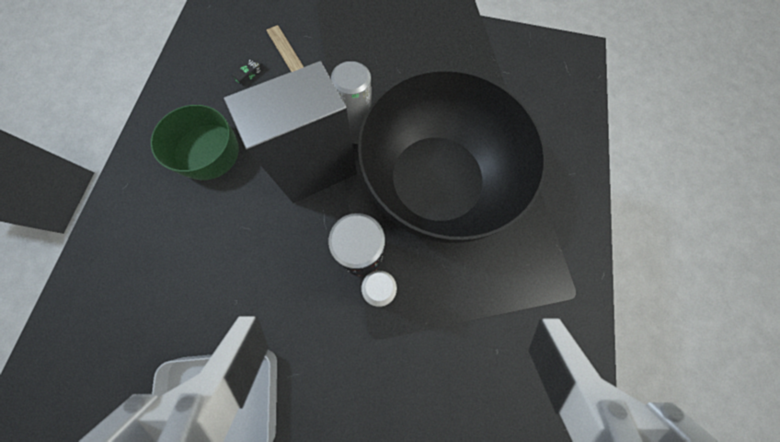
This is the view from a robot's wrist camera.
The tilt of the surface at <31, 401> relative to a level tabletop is 0 deg.
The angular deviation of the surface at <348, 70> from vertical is 90 deg.
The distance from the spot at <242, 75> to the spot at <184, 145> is 0.161 m.
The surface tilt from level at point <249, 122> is 0 deg.
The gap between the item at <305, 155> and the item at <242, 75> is 0.184 m.
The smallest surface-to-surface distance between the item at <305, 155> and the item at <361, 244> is 0.095 m.
